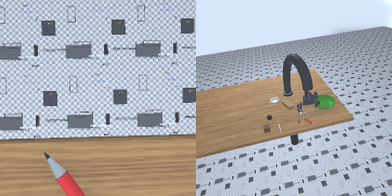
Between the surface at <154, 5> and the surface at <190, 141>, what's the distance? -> approximately 817 mm
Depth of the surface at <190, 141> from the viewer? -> approximately 275 mm
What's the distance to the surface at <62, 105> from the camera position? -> approximately 972 mm
